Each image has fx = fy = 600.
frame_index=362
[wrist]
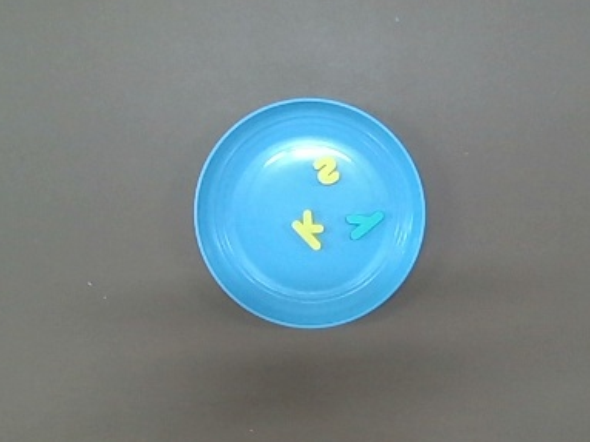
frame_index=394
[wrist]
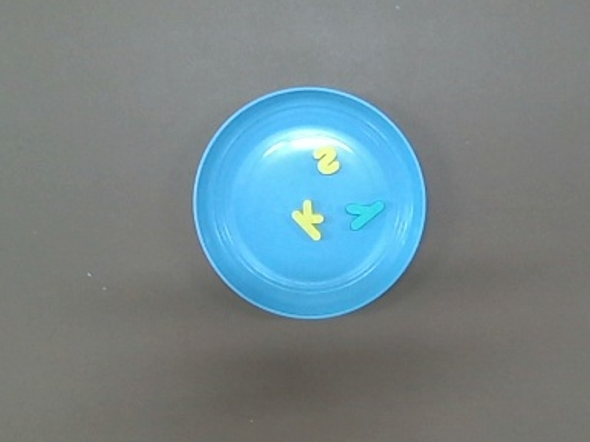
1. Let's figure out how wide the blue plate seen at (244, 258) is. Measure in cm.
19.8 centimeters
